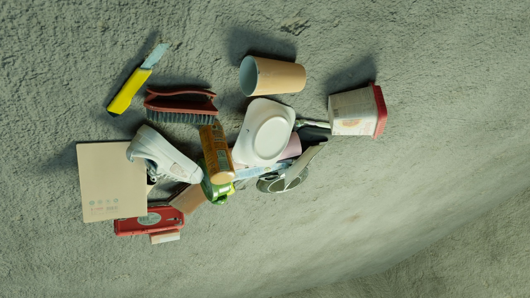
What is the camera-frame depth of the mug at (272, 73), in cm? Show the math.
Edges: (238, 75), (306, 75)
True size parallel to the image plane ≈ 13.6 cm
Size in the image = 306 - 238 = 68 px
Focal length ≈ 380 px
Distance = focal length * true size / size in the image = 380 * 13.6 / 68 = 76.0 cm
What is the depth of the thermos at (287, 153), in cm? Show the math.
Edges: (232, 160), (300, 144)
True size parallel to the image plane ≈ 18.3 cm
Size in the image = sqrt((300 - 232)^2 + (160 - 144)^2) = 70 px
Distance = focal length * true size / size in the image = 380 * 18.3 / 70 = 99.3 cm
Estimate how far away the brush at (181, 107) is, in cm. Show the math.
Edges: (143, 106), (217, 110)
True size parallel to the image plane ≈ 15.0 cm
Size in the image = sqrt((217 - 143)^2 + (110 - 106)^2) = 74 px
Distance = focal length * true size / size in the image = 380 * 15.0 / 74 = 77.0 cm
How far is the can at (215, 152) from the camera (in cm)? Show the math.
Edges: (209, 124), (224, 184)
True size parallel to the image plane ≈ 13.9 cm
Size in the image = sqrt((224 - 209)^2 + (184 - 124)^2) = 62 px
Distance = focal length * true size / size in the image = 380 * 13.9 / 62 = 85.2 cm
